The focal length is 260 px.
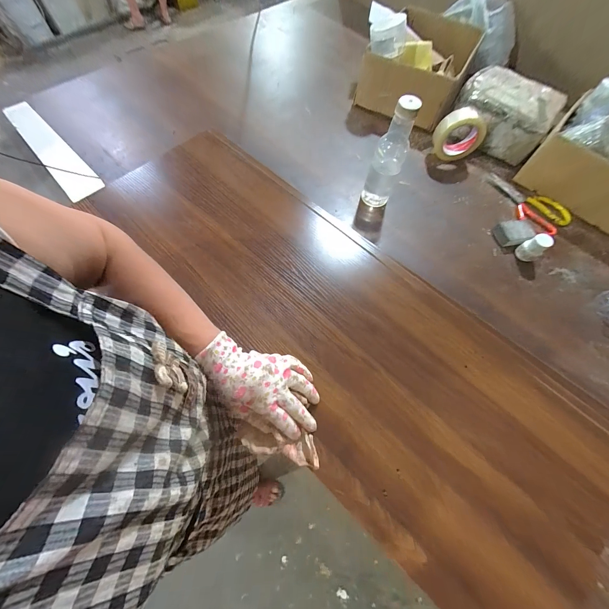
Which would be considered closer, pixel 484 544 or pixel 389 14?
pixel 484 544

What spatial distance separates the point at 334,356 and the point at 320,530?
97.7 cm

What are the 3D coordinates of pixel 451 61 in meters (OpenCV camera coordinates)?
(0.363, -0.600, 0.635)

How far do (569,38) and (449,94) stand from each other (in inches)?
18.24

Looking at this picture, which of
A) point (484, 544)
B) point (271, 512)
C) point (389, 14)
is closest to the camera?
point (484, 544)

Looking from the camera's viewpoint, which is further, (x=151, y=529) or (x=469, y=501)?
(x=469, y=501)

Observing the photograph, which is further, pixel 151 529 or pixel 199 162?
pixel 199 162

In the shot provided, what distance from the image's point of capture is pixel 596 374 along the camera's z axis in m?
0.459

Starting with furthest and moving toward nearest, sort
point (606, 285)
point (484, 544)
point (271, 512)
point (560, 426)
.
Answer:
point (271, 512)
point (606, 285)
point (560, 426)
point (484, 544)

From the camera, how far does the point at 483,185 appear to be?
623 millimetres

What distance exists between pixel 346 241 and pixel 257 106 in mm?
685

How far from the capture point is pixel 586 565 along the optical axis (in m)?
0.319

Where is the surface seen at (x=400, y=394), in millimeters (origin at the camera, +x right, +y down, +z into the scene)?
(144, 135, 385)

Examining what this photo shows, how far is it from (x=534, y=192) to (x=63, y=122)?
119.2cm

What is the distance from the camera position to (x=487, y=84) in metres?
0.626

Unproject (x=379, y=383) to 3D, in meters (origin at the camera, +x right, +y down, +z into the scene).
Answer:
(0.115, 0.121, 0.392)

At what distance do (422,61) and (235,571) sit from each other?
1.666 metres

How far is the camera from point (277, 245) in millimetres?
481

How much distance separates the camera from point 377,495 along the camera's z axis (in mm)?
335

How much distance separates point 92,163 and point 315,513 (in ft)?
4.364

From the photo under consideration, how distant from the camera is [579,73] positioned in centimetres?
73.8

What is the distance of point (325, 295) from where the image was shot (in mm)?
446

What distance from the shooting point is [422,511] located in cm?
32.9
